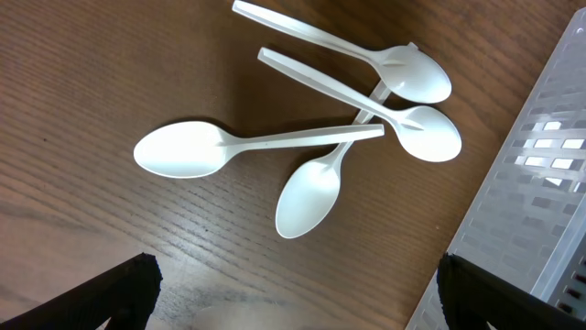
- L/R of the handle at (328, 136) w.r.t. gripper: Right
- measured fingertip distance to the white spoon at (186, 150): 13 cm
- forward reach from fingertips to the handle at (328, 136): 12 cm
